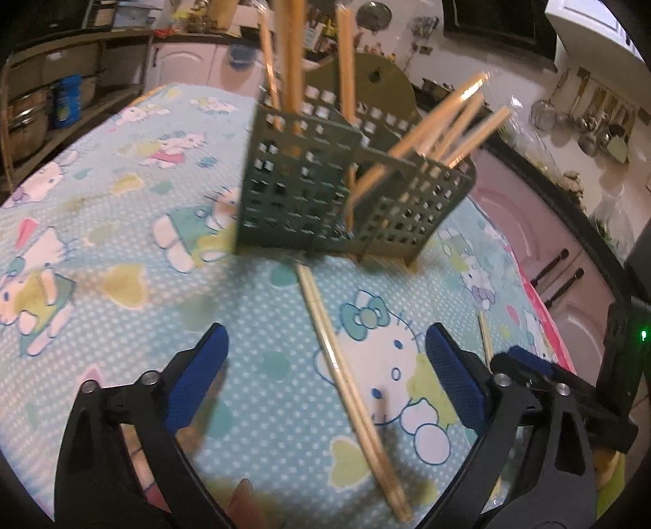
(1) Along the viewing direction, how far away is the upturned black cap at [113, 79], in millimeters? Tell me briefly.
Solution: I'd need a view that shows the upturned black cap, and this one doesn't.
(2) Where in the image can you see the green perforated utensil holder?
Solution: [325, 191]
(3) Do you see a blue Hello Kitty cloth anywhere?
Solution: Yes
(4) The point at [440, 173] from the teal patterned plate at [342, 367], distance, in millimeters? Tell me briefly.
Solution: I don't see any teal patterned plate in this image.
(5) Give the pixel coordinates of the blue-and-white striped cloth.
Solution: I don't see a blue-and-white striped cloth.
